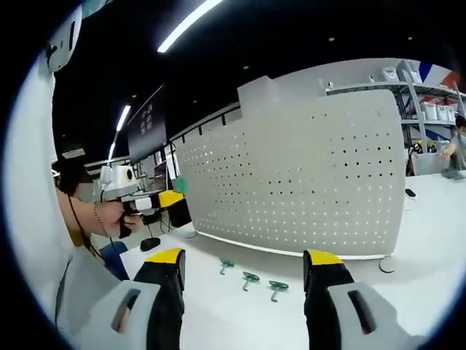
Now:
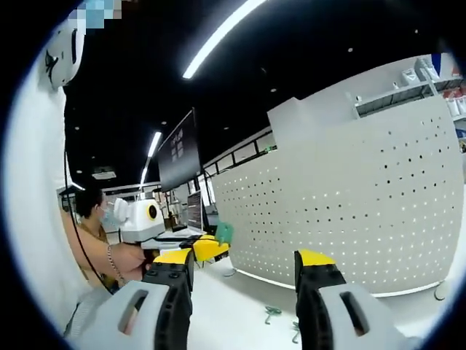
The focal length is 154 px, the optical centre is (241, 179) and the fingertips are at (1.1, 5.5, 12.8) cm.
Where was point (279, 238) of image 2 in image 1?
[240, 206]
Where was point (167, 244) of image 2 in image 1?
[140, 196]
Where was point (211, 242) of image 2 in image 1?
[172, 193]
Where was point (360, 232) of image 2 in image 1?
[318, 205]
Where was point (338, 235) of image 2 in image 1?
[297, 206]
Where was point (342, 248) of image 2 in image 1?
[302, 218]
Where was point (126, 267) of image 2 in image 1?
[109, 220]
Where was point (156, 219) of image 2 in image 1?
[132, 180]
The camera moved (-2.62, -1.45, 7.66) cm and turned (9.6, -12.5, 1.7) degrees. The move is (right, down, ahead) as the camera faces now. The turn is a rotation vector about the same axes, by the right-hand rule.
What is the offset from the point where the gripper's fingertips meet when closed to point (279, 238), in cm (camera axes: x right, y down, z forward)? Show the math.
Match in image 1: (240, 206)
Lens distortion: too large to triangulate
Depth by eye: about 36.0 cm
Right of the camera: about 9.5 cm
Down from the camera: about 14.7 cm
Offset = (right, down, depth) - fingertips = (9.5, 14.7, 36.0) - (1.1, 5.5, 12.8) = (8.4, 9.2, 23.2) cm
If I closed now, would that point be between the fingertips? no
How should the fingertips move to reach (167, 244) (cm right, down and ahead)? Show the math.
Match in image 1: (140, 196)
Lens distortion: too large to triangulate
Depth by eye: about 18.9 cm
Right of the camera: about -10.6 cm
Down from the camera: about 9.4 cm
Offset = (right, down, depth) - fingertips = (-10.6, 9.4, 18.9) - (1.1, 5.5, 12.8) = (-11.7, 3.9, 6.1) cm
If I closed now, would that point be between the fingertips? no
